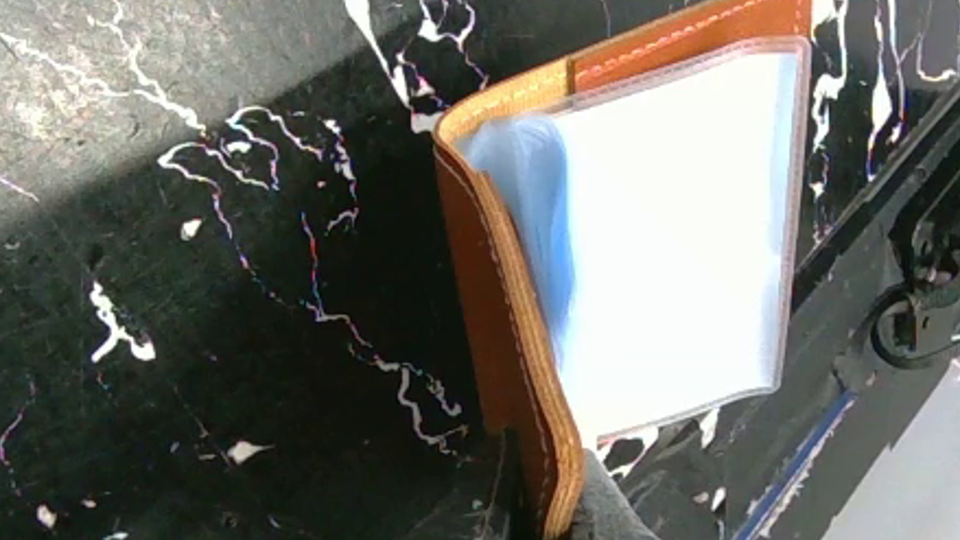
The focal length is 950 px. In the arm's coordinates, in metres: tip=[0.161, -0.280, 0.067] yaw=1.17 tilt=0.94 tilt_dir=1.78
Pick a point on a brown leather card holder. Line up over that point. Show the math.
Brown leather card holder: at (495, 309)
Going straight down, the gripper lands at: (333, 365)
Offset right in the picture ≈ -0.002 m
Offset up in the picture ≈ 0.023 m
Picture right, in the arm's axes = (cos(yaw), sin(yaw)) = (cos(1.17), sin(1.17)) = (0.390, 0.921)
Picture up, in the arm's axes = (-sin(yaw), cos(yaw)) = (-0.921, 0.390)
Move = offset right · picture right + offset up · picture up = -0.002 · (0.390, 0.921) + 0.023 · (-0.921, 0.390) = (-0.022, 0.007) m
Target = tip + move = (0.161, -0.280) + (-0.022, 0.007) = (0.139, -0.273) m
Length of the move = √((-0.022)² + 0.007²) = 0.023 m
Lined up before the move (within 0.02 m)? 0.023 ≥ 0.02, so no
